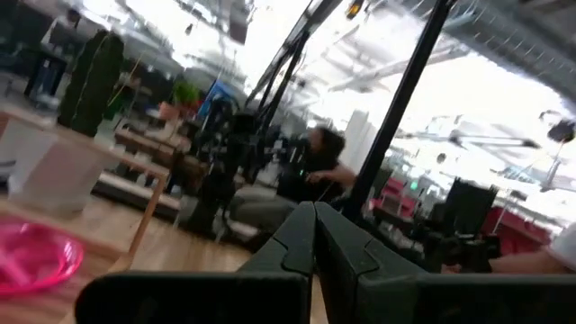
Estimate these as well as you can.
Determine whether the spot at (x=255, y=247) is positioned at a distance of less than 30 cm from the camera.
no
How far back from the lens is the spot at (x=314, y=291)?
about 70.6 cm
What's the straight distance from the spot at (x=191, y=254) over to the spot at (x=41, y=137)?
about 34.6 cm
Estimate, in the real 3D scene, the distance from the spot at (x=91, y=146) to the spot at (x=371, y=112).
about 526.0 cm
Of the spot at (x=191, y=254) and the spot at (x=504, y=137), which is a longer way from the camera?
the spot at (x=504, y=137)
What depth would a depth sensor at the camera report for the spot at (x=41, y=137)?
about 50.3 cm
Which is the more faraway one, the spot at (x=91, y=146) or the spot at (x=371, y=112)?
the spot at (x=371, y=112)
